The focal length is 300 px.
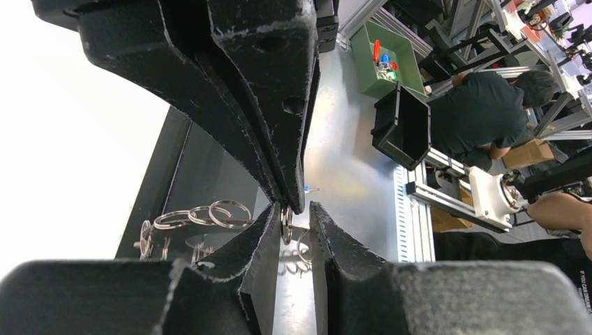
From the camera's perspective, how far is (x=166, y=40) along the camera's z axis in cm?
6.2

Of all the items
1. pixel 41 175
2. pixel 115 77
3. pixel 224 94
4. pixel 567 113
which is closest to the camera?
pixel 224 94

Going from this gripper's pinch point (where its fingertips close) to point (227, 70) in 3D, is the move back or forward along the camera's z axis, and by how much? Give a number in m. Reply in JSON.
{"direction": "back", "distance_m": 0.067}

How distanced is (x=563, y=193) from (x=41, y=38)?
1121 mm

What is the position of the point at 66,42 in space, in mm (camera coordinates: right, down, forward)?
(-318, -174, 407)

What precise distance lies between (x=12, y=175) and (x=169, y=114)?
0.196 meters

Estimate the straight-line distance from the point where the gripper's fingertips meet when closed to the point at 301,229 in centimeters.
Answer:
36.5

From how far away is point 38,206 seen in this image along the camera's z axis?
1.079ft

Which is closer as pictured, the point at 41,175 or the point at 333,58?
the point at 41,175

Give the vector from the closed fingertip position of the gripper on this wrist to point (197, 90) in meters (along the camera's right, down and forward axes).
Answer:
(-0.026, -0.040, -0.069)

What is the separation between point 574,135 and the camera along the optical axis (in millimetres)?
2960

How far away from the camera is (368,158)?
26.87 inches

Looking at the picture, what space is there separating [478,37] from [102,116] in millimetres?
1693

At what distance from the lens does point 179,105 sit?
8.7 centimetres

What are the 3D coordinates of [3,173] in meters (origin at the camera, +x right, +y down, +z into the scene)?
(-0.321, 0.003, 0.323)

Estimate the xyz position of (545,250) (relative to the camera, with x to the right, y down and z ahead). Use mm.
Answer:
(663, 217, 806)

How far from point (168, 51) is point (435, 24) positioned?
276.9 centimetres

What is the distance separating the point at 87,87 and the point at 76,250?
0.215m

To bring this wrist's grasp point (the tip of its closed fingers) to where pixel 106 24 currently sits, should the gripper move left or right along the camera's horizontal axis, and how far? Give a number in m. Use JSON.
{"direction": "left", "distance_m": 0.038}

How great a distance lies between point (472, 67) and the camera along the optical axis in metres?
1.695

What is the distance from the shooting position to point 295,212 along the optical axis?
0.495 feet

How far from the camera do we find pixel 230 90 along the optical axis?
88mm

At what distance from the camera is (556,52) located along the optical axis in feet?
7.669

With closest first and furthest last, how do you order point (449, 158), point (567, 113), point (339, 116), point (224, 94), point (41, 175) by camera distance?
1. point (224, 94)
2. point (41, 175)
3. point (339, 116)
4. point (449, 158)
5. point (567, 113)

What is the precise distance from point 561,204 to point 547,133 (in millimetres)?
2825

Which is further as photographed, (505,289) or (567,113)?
(567,113)
